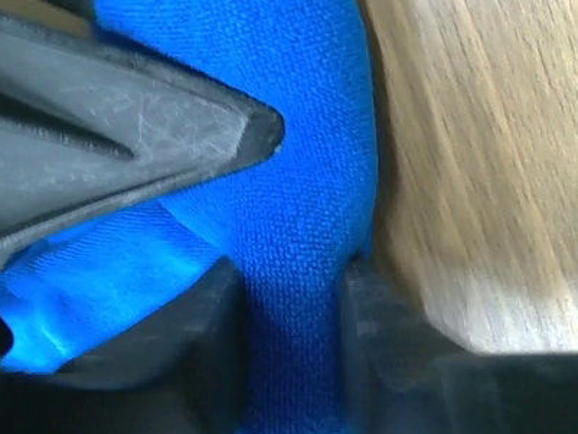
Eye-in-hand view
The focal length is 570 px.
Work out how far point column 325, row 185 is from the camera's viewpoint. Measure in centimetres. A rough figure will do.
12 centimetres

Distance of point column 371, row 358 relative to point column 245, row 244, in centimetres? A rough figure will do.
5 centimetres

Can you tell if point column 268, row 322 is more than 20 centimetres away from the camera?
No

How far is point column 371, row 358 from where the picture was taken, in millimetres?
76 millimetres

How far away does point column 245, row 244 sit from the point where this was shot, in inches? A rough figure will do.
5 inches

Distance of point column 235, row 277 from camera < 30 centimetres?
Yes

